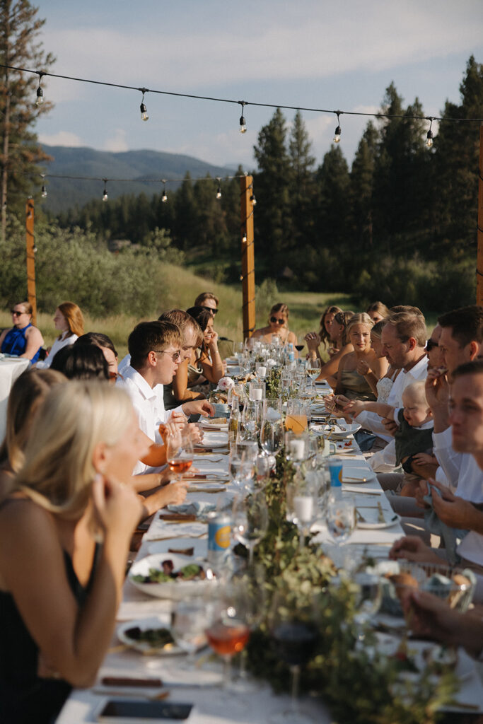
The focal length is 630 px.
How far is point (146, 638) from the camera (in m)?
1.391
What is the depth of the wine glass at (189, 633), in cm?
124.9
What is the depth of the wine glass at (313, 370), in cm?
538.7
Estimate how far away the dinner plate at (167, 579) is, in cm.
157.4
